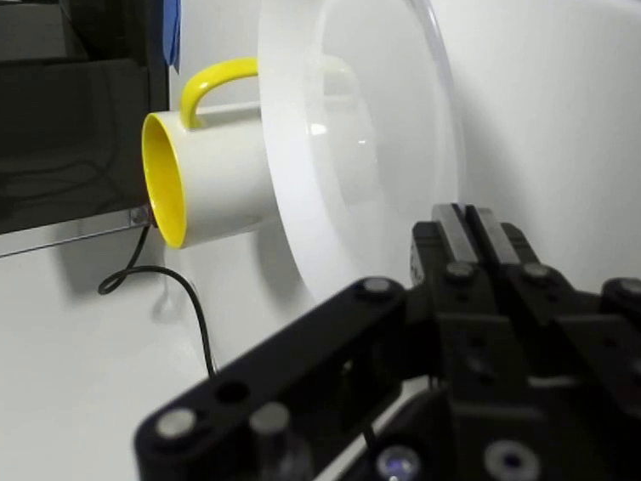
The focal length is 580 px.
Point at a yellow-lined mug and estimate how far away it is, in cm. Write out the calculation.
Pixel: (205, 161)
Edges: (194, 75), (217, 237)
Size in pixels = sqrt((217 - 194)**2 + (237 - 75)**2) = 164 px
Actual size ~ 9.1 cm
Distance from the camera = focal length * actual size / size in pixels = 580 * 9.1 / 164 = 32.2 cm
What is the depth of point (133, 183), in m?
0.693
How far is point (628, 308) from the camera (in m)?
0.113
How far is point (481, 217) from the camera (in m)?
0.155
